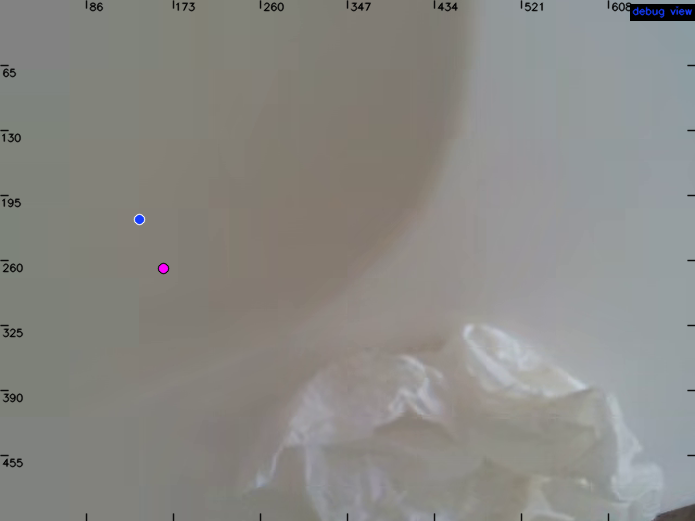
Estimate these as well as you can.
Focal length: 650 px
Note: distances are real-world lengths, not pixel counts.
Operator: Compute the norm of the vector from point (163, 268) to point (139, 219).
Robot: 0.9in
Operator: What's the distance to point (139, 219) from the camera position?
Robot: 10.8in
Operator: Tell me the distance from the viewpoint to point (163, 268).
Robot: 10.9in
